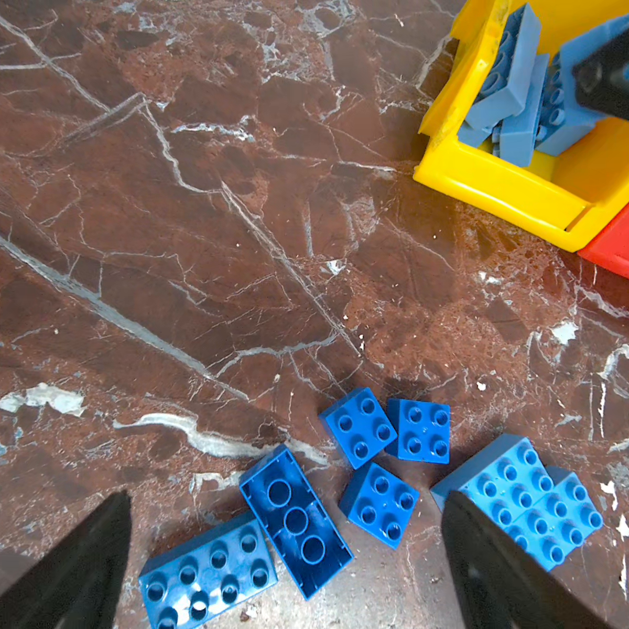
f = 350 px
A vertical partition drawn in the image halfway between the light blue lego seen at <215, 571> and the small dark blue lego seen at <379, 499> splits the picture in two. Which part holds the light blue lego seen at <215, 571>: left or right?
left
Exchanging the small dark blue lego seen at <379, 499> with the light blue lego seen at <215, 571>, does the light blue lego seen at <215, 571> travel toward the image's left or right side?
right
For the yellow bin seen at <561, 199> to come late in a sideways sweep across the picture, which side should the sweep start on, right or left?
left
